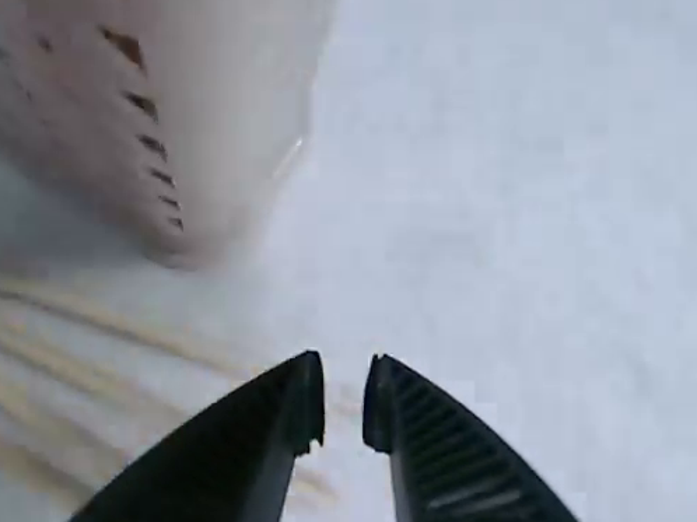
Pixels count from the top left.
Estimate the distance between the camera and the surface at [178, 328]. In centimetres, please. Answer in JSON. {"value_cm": 18.8}
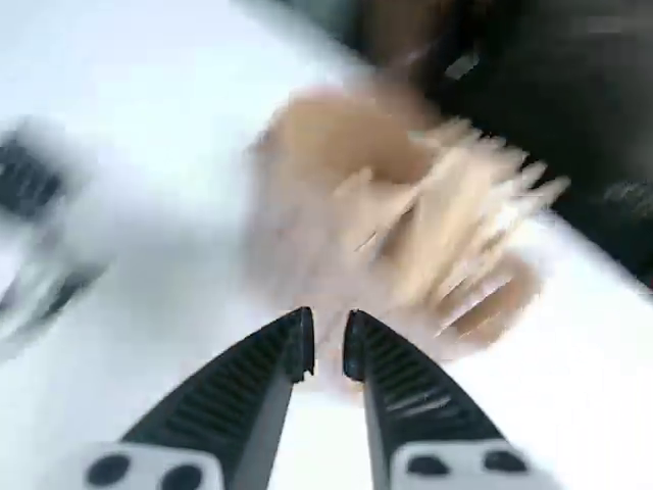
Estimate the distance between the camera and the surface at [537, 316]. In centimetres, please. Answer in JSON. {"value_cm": 40.2}
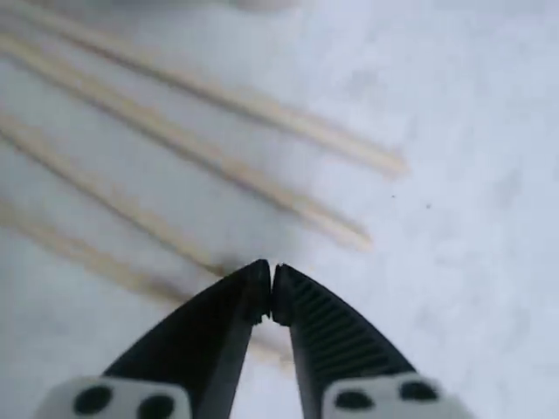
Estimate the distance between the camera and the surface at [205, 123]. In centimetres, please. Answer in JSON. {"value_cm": 12.9}
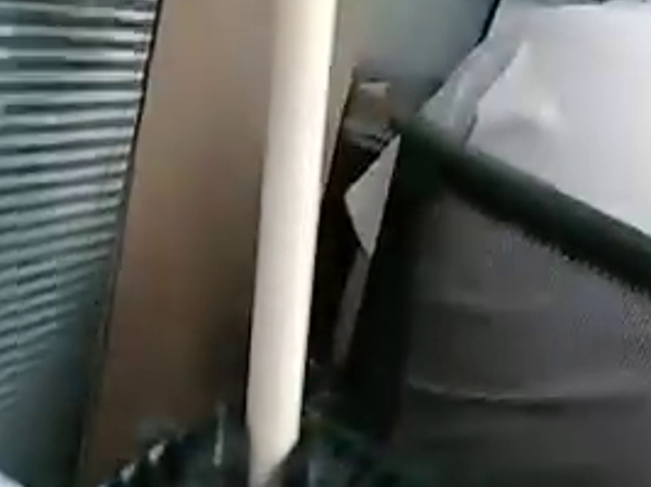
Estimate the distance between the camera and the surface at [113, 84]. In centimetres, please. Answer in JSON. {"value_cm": 113.6}
